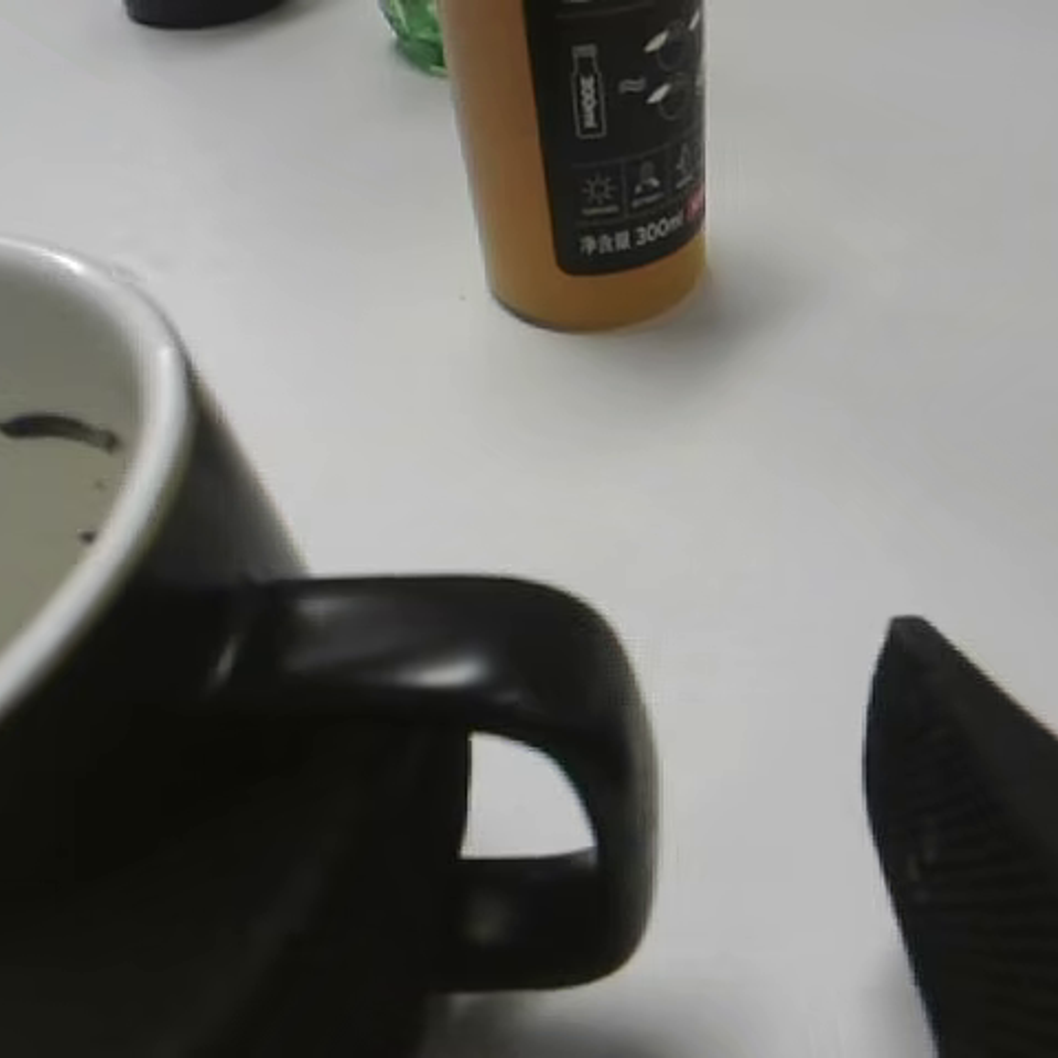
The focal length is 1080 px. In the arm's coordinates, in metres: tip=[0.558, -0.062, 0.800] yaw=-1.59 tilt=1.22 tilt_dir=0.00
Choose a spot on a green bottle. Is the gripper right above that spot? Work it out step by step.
Green bottle: pixel (424, 54)
Spot straight below the gripper: (685, 859)
Error right in the image: about -0.072 m
Error up in the image: about 0.262 m
Image right, in the arm's axes = (cos(yaw), sin(yaw)) = (cos(-1.59), sin(-1.59)) = (-0.019, -1.000)
Image up, in the arm's axes = (-sin(yaw), cos(yaw)) = (1.000, -0.019)
Move = error right * image right + error up * image up = -0.072 * (-0.019, -1.000) + 0.262 * (1.000, -0.019) = (0.263, 0.067) m
New position = tip + move = (0.558, -0.062) + (0.263, 0.067) = (0.821, 0.005) m
Distance to move = sqrt(0.263^2 + 0.067^2) = 0.271 m
Lined up (within 0.02 m)? 0.271 >= 0.02, so no
